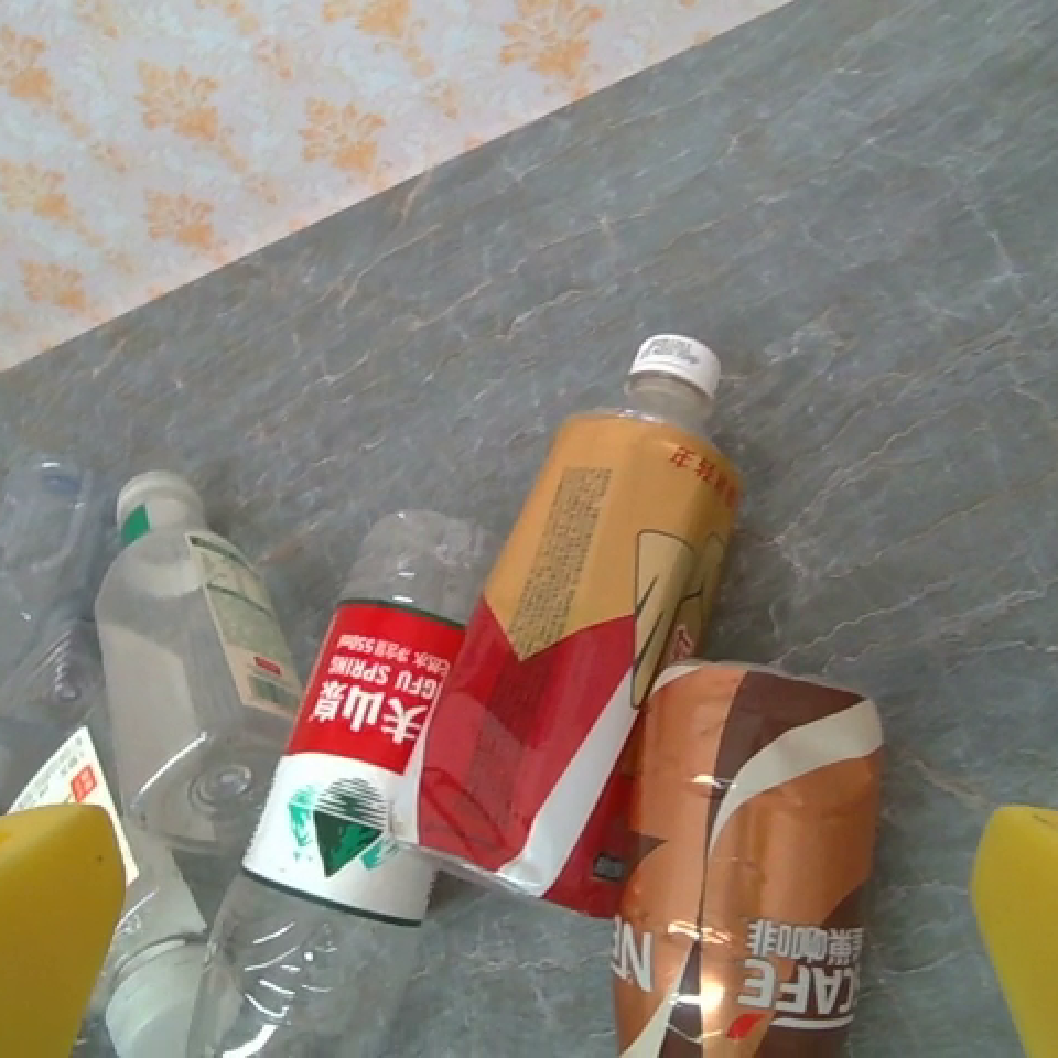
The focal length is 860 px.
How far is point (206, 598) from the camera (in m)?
0.339
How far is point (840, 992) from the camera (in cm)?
18.8
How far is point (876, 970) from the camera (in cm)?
21.8
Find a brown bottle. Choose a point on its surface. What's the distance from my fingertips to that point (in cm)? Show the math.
Where the fingertips would meet: pixel (547, 845), depth ≈ 9.3 cm
Brown bottle: pixel (748, 882), depth ≈ 18.9 cm
Ahead = object depth - fingertip depth = 18.9 - 9.3 = 9.6 cm
Right of the fingertips ≈ 4.5 cm
Down from the fingertips ≈ 4.4 cm
Distance = sqrt(ahead^2 + right^2 + down^2) = sqrt(9.6^2 + 4.5^2 + 4.4^2) = 11.5 cm
